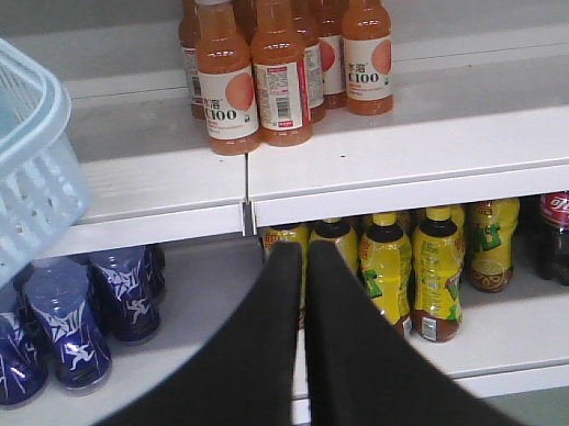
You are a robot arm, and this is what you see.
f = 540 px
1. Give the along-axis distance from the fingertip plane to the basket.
approx. 268 millimeters
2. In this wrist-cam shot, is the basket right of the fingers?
no
